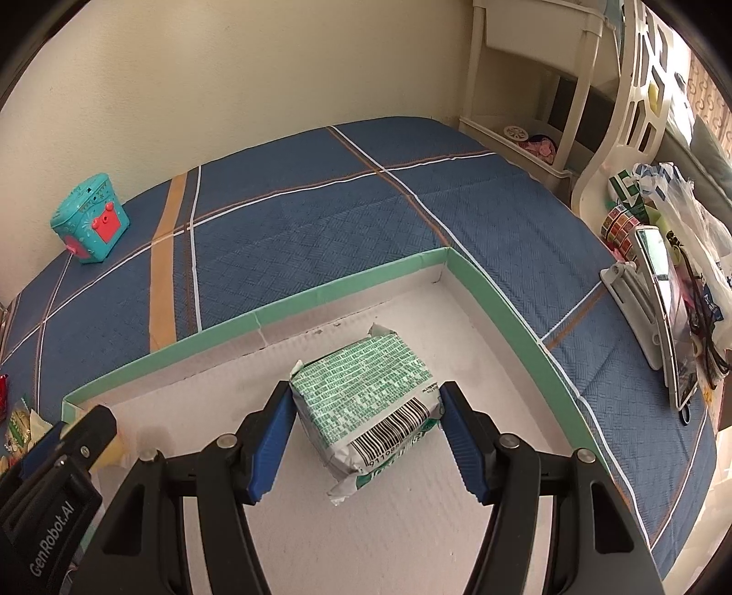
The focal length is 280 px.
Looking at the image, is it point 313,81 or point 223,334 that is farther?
point 313,81

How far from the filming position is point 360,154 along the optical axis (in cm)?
29.9

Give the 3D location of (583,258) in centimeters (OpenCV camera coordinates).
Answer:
(21.7, -5.5, 21.2)

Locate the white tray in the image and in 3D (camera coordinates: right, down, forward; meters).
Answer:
(412,526), at (0.023, 0.104, 0.108)

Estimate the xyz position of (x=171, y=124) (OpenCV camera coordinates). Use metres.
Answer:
(-0.260, -0.256, 0.243)

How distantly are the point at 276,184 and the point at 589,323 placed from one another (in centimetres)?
32.1

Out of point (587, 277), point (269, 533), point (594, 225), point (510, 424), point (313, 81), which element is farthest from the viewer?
point (313, 81)

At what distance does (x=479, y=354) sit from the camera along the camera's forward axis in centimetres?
15.9

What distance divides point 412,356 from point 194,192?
312mm

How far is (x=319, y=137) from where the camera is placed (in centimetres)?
33.4

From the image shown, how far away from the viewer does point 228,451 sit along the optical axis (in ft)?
0.217

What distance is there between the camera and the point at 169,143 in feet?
0.860

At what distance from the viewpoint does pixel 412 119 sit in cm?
39.0

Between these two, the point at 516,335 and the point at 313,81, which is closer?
the point at 516,335

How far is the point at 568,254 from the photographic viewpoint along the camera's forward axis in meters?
0.214

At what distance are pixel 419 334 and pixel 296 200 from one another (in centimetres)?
17.0

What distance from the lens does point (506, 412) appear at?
139 mm

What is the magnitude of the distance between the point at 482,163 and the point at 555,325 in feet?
0.787
